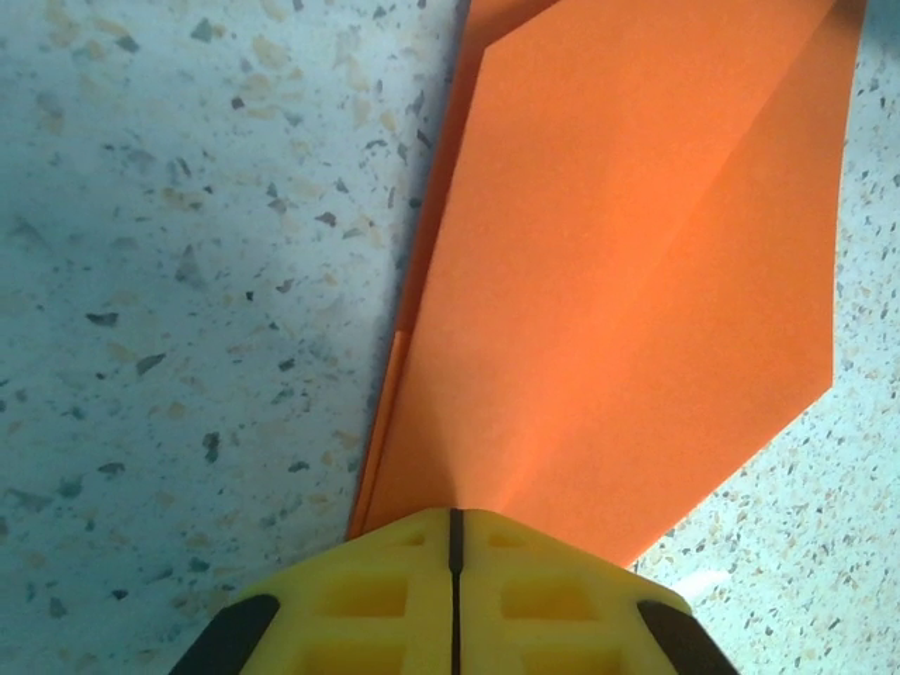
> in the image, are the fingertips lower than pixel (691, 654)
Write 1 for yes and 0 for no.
0
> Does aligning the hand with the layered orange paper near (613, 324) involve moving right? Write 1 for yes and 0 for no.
1
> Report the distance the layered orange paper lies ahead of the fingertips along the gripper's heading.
0.027 m
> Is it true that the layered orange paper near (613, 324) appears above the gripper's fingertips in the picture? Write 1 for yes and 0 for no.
1
